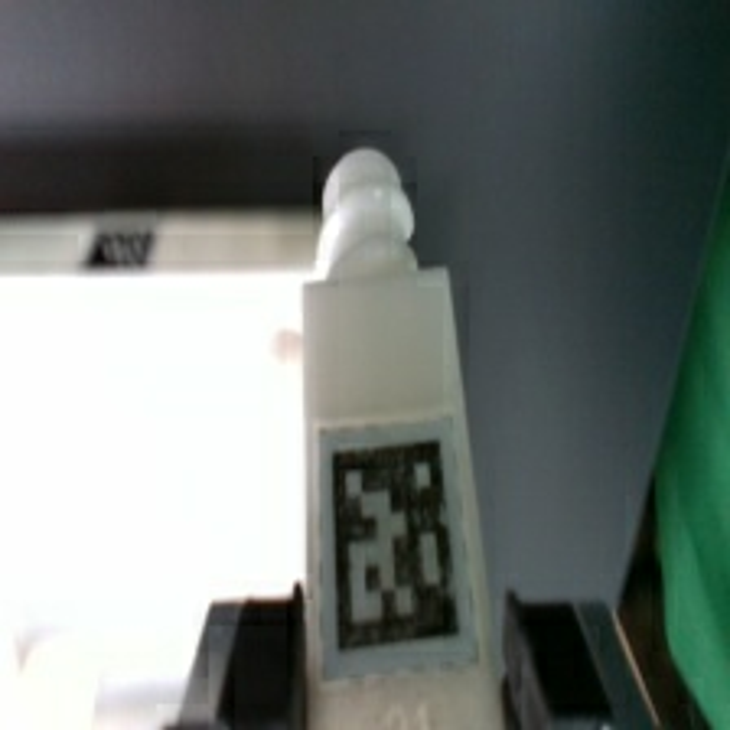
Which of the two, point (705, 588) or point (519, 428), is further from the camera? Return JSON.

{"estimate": "point (705, 588)"}

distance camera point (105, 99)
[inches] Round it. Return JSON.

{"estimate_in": 7}

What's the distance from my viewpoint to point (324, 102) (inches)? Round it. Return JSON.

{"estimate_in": 8}

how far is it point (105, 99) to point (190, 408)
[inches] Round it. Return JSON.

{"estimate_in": 3}

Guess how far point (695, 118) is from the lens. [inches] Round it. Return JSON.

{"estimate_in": 9}

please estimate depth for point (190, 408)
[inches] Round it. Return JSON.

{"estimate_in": 9}

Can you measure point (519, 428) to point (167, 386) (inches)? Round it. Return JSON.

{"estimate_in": 7}

